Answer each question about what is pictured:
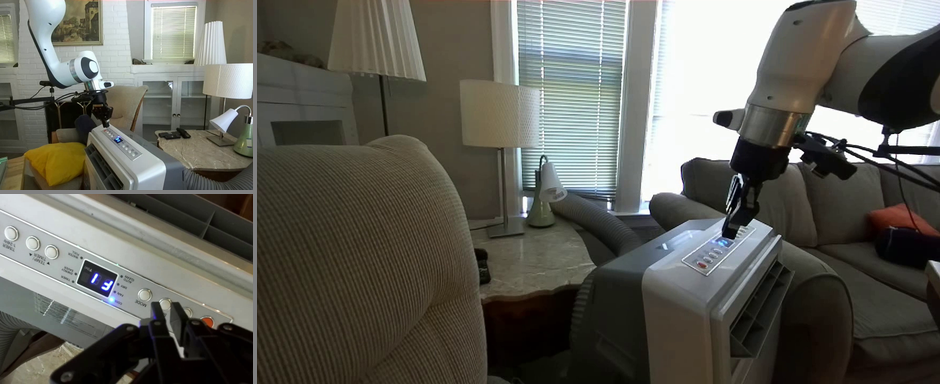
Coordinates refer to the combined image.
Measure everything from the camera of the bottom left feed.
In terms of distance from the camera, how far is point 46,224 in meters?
0.212

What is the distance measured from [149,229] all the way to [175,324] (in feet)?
0.355

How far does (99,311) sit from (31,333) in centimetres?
123.8

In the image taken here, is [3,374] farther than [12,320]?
Yes

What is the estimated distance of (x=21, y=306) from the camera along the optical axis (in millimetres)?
313

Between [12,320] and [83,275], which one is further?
[12,320]

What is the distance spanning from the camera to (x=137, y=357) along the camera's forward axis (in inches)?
4.81

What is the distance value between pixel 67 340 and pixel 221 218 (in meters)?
0.313

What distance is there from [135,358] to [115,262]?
119 millimetres

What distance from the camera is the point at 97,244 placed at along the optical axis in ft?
0.691

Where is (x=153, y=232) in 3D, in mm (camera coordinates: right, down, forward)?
(29, -61, 208)

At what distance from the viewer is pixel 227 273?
0.212 m

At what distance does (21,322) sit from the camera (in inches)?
23.79

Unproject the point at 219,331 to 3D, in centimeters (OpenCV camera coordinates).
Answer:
(5.8, 2.6, 11.9)

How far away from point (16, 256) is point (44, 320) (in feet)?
0.426

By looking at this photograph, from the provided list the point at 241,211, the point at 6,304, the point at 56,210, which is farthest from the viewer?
the point at 241,211

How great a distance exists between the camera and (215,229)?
0.249 metres

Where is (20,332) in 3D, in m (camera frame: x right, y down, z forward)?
(-0.672, 0.274, 1.244)

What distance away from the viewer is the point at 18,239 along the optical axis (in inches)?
8.65

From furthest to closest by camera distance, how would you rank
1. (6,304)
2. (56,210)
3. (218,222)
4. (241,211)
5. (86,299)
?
1. (241,211)
2. (6,304)
3. (218,222)
4. (86,299)
5. (56,210)

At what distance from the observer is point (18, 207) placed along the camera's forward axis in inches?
8.28

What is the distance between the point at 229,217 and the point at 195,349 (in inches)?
8.27

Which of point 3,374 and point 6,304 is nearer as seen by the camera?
point 6,304
